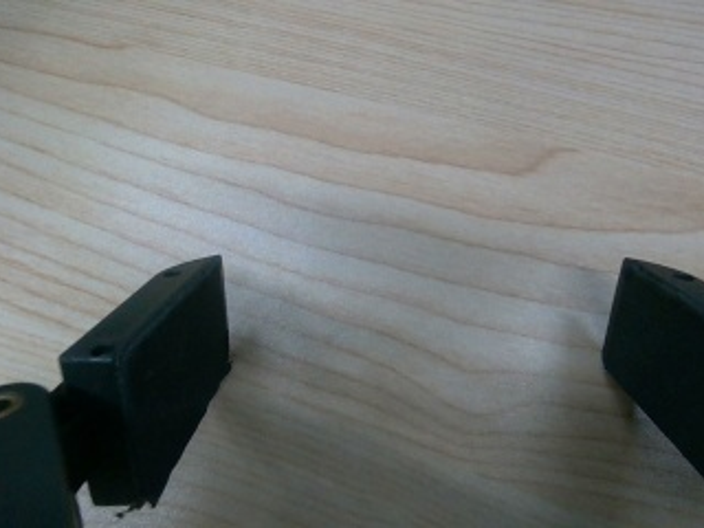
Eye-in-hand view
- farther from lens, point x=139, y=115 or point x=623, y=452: Point x=139, y=115.
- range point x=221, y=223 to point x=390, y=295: 4.6 centimeters.
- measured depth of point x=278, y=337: 10.4 centimeters.
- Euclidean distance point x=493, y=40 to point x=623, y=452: 12.0 centimeters.
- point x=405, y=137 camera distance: 12.9 centimeters.
